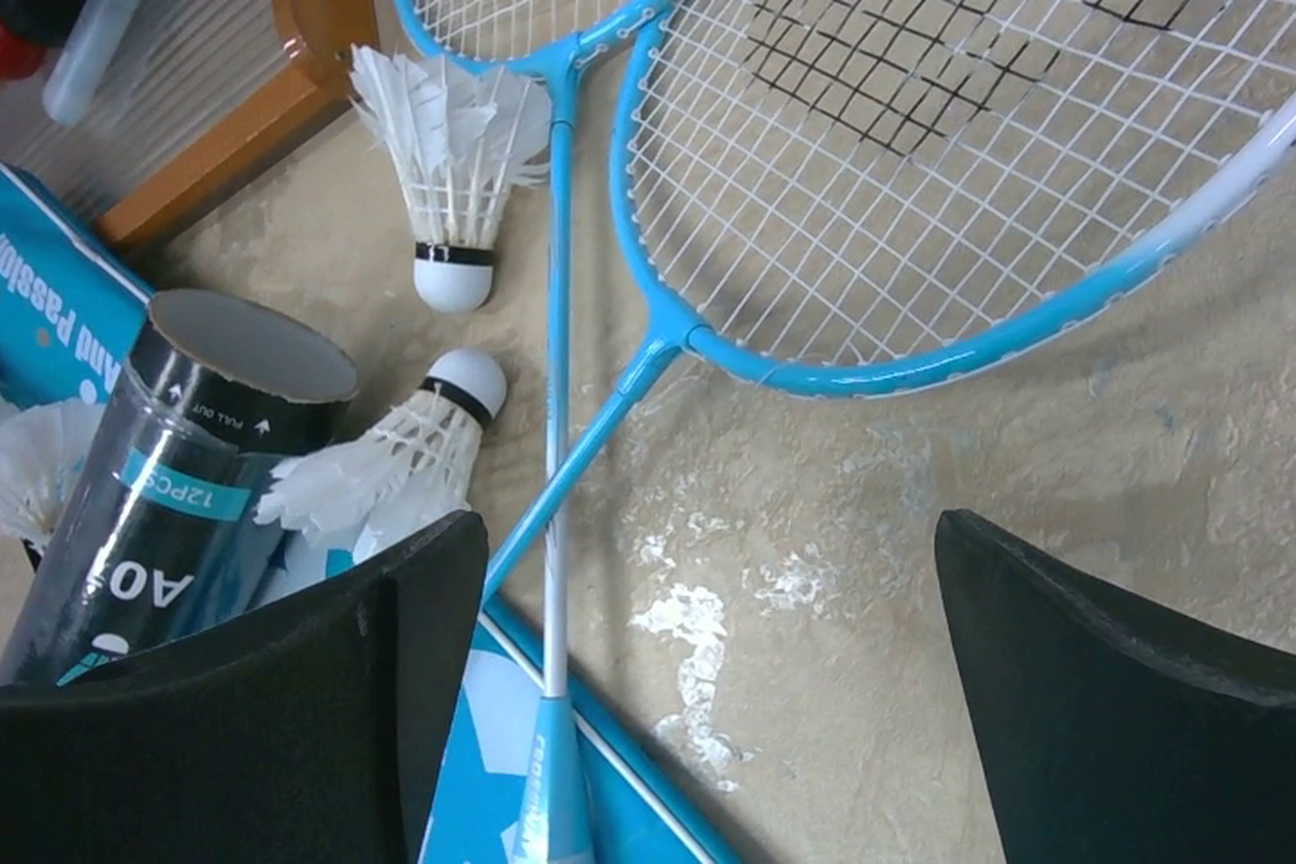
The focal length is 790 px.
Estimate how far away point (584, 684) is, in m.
0.249
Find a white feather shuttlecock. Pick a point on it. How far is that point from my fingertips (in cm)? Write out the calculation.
Where the fingertips would meet: pixel (709, 524), depth ≈ 15.0 cm
White feather shuttlecock: pixel (382, 481), depth ≈ 22.2 cm
Ahead = object depth - fingertip depth = 22.2 - 15.0 = 7.2 cm
Right of the fingertips ≈ -9.4 cm
Down from the fingertips ≈ -0.5 cm
Distance = √(ahead² + right² + down²) = √(7.2² + (-9.4)² + (-0.5)²) = 11.9 cm
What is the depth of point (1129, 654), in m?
0.080
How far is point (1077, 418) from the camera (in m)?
0.190
